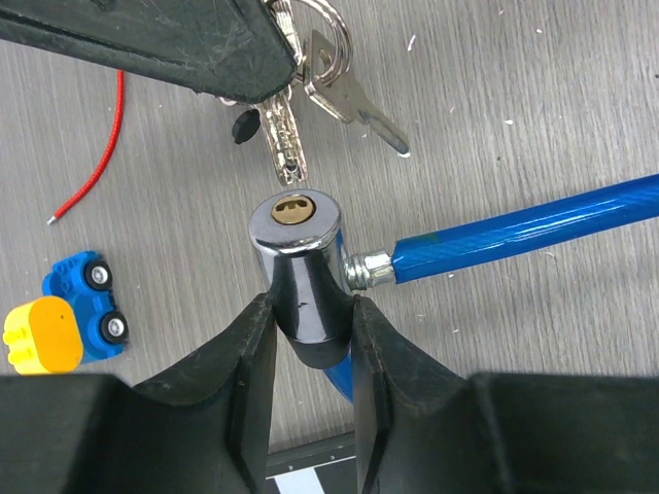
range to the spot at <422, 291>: 284 millimeters
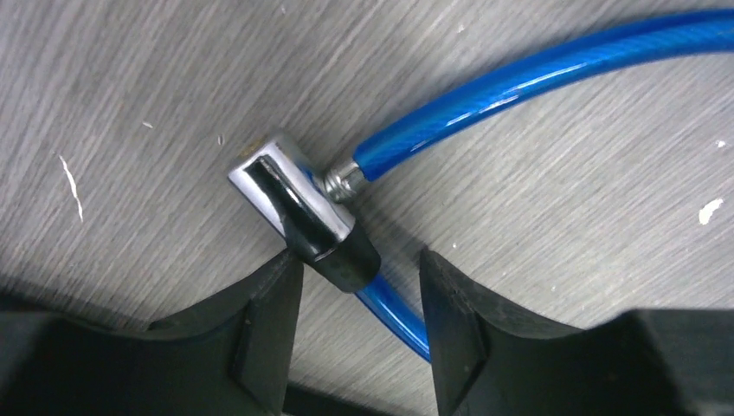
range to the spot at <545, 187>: 138 millimeters
